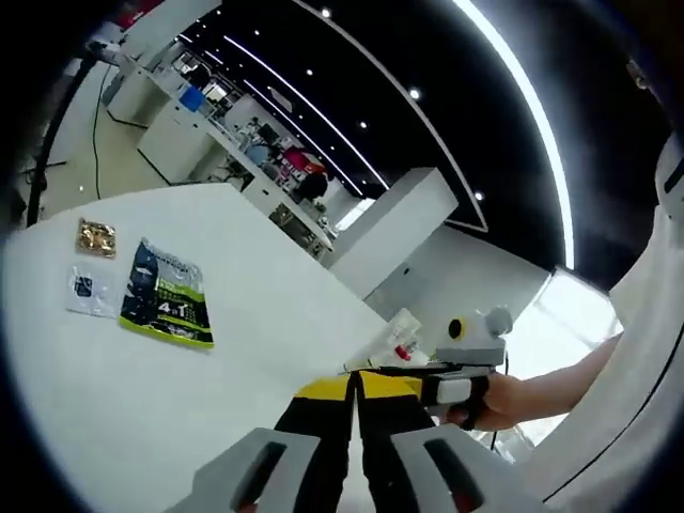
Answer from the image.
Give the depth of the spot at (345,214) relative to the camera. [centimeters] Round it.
roughly 536cm
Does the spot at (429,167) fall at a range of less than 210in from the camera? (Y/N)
Y
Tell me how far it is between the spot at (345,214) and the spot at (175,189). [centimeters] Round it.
roughly 513cm
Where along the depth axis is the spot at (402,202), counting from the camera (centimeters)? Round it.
roughly 281cm
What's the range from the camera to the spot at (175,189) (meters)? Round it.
roughly 0.38m
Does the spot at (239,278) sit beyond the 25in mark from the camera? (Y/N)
N
